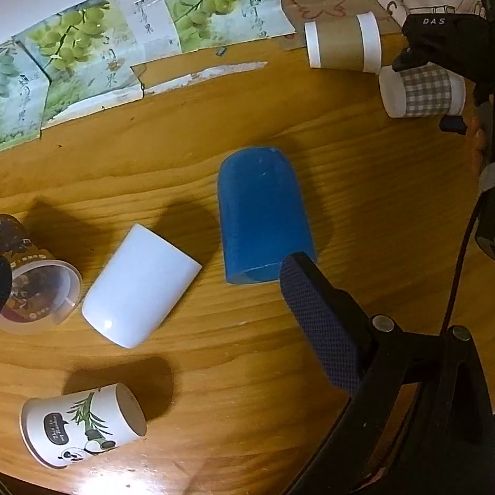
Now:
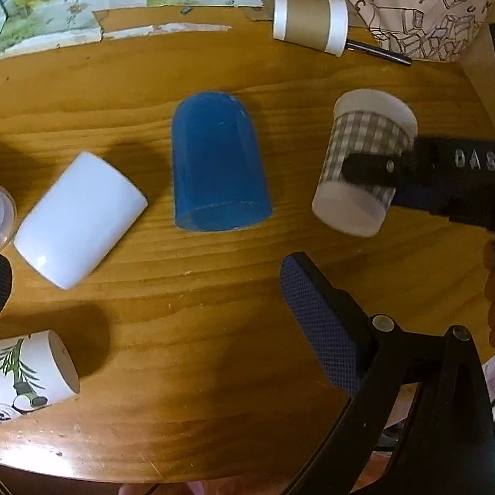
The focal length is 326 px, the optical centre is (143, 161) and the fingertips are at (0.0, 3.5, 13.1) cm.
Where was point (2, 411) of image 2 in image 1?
[75, 453]
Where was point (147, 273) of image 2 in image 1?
[205, 326]
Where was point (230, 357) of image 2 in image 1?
[283, 397]
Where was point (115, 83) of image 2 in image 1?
[160, 142]
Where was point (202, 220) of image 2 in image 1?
[251, 275]
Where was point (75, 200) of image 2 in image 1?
[132, 269]
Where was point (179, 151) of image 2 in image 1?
[225, 209]
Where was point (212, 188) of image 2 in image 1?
[257, 242]
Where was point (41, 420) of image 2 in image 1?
[112, 458]
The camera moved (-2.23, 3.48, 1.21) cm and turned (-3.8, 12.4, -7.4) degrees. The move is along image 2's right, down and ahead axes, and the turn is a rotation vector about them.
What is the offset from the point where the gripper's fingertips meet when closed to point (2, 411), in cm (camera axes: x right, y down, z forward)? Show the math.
Same point in image 1: (75, 453)
Lens distortion: too large to triangulate
Estimated depth ≈ 15.0 cm
Right of the camera ≈ -9.2 cm
Down from the camera ≈ 16.3 cm
From the fingertips = (right, down, depth) - fingertips = (-9.2, 16.3, 15.0) - (0.0, 3.5, 13.1) = (-9.2, 12.8, 1.9) cm
Between the fingers? no
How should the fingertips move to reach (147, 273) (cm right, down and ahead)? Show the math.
Same point in image 1: (205, 326)
Lens distortion: too large to triangulate
Estimated depth ≈ 24.0 cm
Right of the camera ≈ 0.3 cm
Down from the camera ≈ 8.6 cm
From the fingertips = (right, down, depth) - fingertips = (0.3, 8.6, 24.0) - (0.0, 3.5, 13.1) = (0.3, 5.1, 10.9) cm
Between the fingers? no
